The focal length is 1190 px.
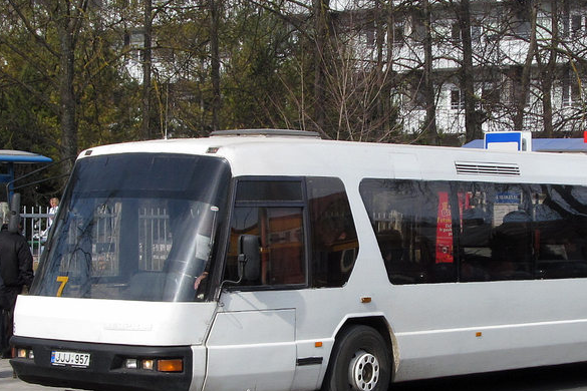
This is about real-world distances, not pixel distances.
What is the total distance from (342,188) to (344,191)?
4 cm

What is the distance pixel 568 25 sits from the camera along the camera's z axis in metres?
34.9

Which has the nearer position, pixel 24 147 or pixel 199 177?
pixel 199 177

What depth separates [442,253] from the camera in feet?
40.9

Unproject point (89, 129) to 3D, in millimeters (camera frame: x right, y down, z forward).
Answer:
(-6042, -1953, 35361)

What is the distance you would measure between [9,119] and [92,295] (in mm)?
22565

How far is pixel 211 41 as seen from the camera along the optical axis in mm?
26407

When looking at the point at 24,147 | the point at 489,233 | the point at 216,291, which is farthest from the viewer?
the point at 24,147

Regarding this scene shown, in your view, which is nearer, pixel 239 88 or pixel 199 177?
pixel 199 177

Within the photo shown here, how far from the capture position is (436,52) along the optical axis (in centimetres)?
3422

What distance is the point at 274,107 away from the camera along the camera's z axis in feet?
96.7

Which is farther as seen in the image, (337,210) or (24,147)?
(24,147)

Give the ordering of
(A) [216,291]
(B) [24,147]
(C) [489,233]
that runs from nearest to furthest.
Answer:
(A) [216,291] < (C) [489,233] < (B) [24,147]

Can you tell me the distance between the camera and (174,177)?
35.6 ft

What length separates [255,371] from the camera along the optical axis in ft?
34.6

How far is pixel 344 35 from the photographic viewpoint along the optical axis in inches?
992

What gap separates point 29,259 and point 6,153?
429 cm

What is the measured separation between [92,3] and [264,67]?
9.04 m

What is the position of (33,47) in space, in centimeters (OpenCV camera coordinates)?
(-587, -334, 2683)

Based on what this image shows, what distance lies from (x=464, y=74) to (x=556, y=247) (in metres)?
16.1

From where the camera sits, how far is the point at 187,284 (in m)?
10.3

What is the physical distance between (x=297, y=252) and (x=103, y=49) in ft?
49.7

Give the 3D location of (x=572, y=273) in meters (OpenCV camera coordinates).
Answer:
(3.25, 0.91, 13.93)
